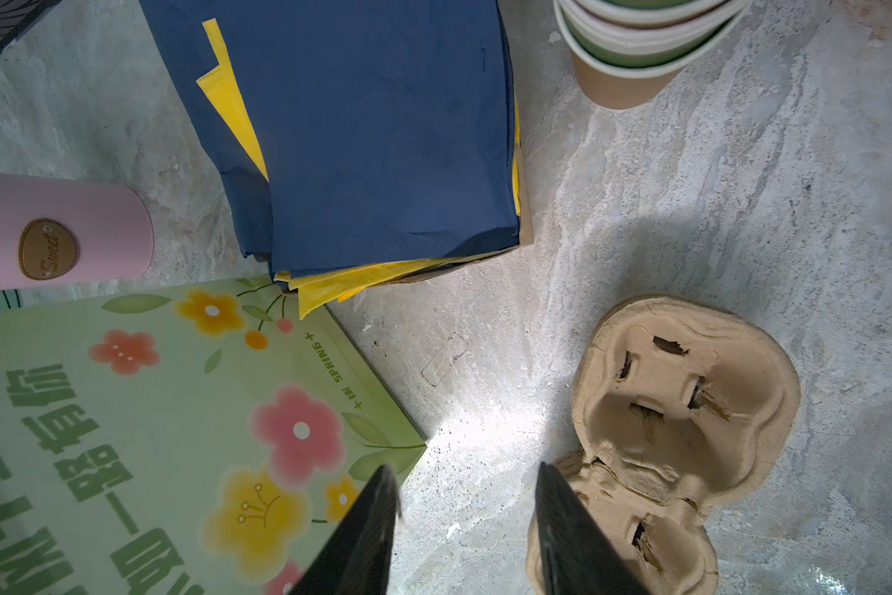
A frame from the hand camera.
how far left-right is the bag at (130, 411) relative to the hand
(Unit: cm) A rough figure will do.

Close to 16 centimeters to the left.

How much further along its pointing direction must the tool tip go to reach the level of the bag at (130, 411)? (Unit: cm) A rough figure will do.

It's 6 centimeters.

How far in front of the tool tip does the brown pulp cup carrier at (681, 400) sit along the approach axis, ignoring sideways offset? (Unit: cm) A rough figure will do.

Roughly 11 centimeters ahead of the tips.

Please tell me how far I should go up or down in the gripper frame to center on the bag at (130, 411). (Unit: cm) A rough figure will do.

In the gripper frame, the vertical correction needed to align with the bag at (130, 411) is 3 centimeters down.

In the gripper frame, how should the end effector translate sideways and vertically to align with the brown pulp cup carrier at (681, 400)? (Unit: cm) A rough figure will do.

Move the gripper 15 centimeters to the right and 8 centimeters down.

